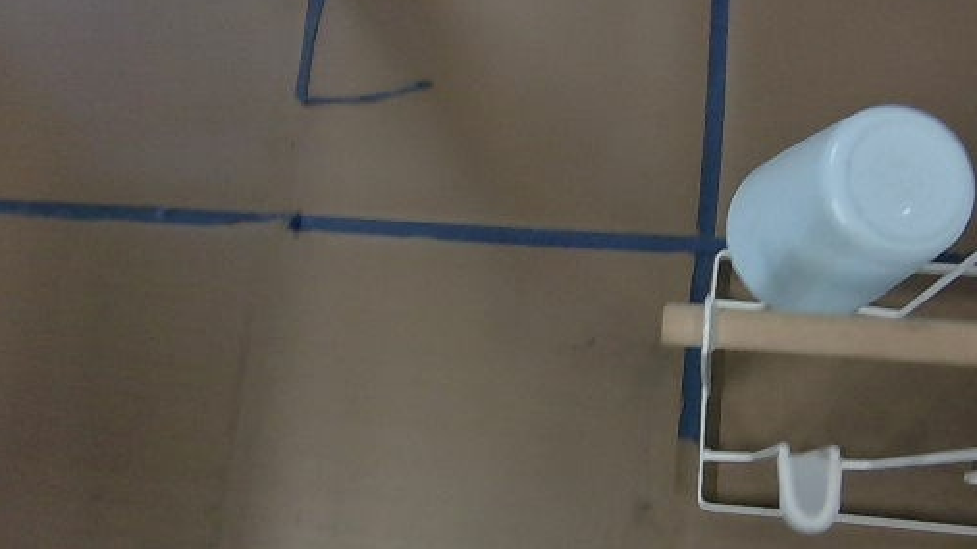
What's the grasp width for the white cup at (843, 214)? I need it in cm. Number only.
6.2
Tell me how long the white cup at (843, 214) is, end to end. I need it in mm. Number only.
98
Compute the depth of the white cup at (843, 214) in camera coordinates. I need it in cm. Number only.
30.4
